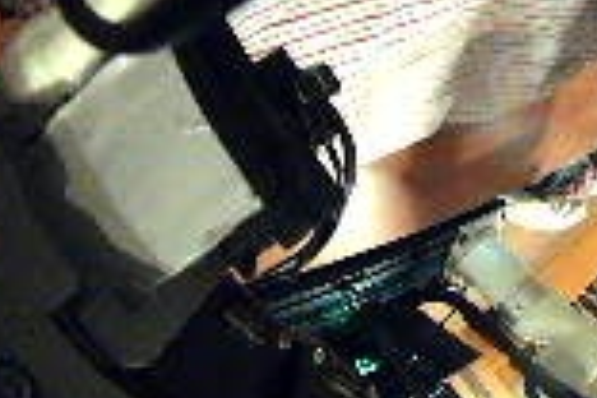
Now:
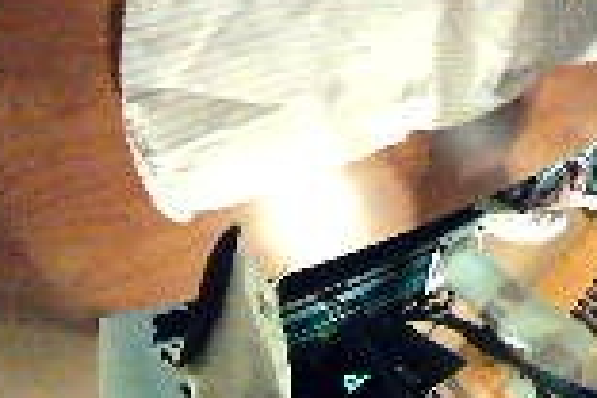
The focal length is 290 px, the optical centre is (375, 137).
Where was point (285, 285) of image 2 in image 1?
[305, 278]
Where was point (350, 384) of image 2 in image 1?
[361, 369]
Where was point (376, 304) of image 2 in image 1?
[393, 292]
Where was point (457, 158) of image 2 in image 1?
[487, 153]
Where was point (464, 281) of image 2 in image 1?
[482, 273]
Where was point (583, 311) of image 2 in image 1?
[591, 299]
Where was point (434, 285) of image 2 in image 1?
[451, 273]
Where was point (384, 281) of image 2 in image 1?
[402, 269]
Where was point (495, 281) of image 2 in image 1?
[511, 275]
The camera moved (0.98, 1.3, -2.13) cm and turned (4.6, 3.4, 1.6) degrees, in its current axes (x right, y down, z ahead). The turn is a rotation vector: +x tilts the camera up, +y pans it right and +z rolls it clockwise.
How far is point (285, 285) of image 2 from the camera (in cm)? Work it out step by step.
Same point in image 1: (305, 278)
Lens distortion: too large to triangulate
Depth ≈ 37.5 cm
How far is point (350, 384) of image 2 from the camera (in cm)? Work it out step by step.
Same point in image 1: (361, 369)
Lens distortion: too large to triangulate
Depth ≈ 42.2 cm
